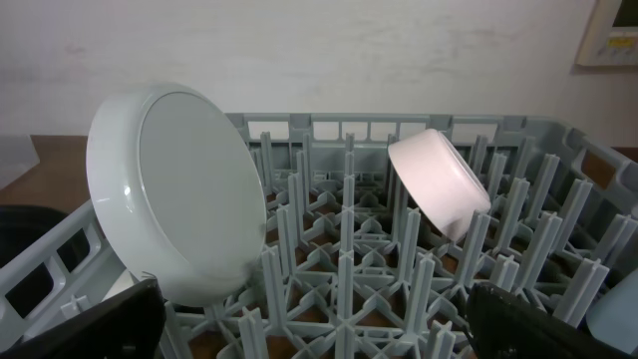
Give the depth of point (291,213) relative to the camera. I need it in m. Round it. The camera is 0.34 m from point (291,213).
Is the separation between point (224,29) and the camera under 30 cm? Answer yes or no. no
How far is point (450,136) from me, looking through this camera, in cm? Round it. Close to 45 cm.
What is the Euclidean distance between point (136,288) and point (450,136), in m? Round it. Roughly 0.44 m in a straight line.
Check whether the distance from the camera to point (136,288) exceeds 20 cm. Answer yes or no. no
